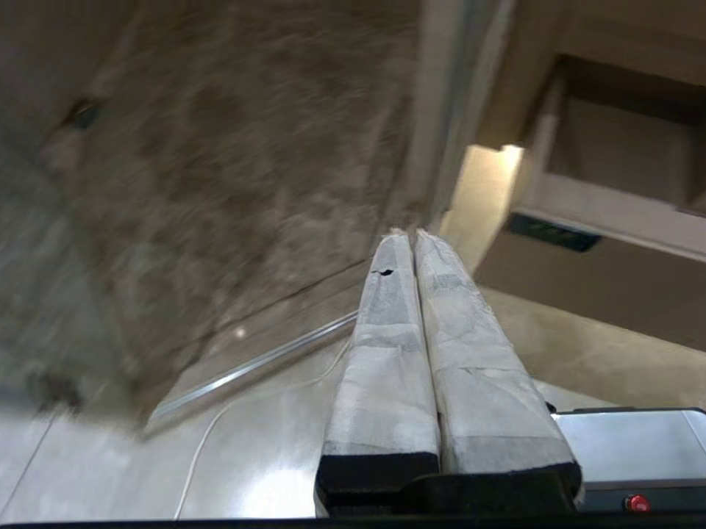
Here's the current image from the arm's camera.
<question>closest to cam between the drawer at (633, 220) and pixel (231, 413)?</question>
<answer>the drawer at (633, 220)</answer>
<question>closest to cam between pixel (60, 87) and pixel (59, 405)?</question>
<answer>pixel (59, 405)</answer>
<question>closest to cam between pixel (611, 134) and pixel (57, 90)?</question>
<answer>pixel (611, 134)</answer>
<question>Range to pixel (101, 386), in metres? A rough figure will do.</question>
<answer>0.90 metres</answer>
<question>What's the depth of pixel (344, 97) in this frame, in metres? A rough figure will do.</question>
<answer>1.04 metres</answer>
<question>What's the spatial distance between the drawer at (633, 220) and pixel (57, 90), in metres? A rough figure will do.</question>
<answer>1.30 metres</answer>
